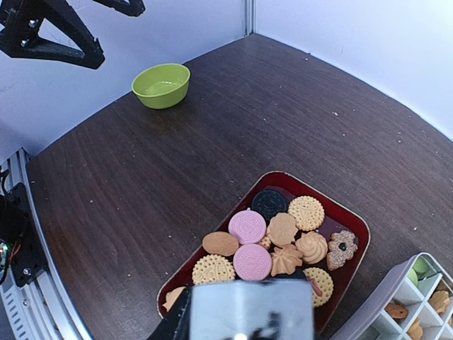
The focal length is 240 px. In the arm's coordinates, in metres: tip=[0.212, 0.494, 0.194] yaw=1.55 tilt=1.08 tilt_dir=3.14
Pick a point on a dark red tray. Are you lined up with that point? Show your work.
Dark red tray: pixel (340, 219)
Going straight down, the gripper lands at: (241, 317)
Offset right in the image ≈ 0.136 m
Offset up in the image ≈ 0.110 m
Image right, in the arm's axes = (cos(yaw), sin(yaw)) = (cos(1.55), sin(1.55)) = (0.021, 1.000)
Image up, in the arm's axes = (-sin(yaw), cos(yaw)) = (-1.000, 0.021)
Move = offset right · image right + offset up · image up = 0.136 · (0.021, 1.000) + 0.110 · (-1.000, 0.021) = (-0.107, 0.138) m
Goal = tip + move = (0.212, 0.494) + (-0.107, 0.138) = (0.105, 0.632) m
Distance to move = √((-0.107)² + 0.138²) = 0.175 m
Lined up (within 0.02 m)? 0.175 ≥ 0.02, so no
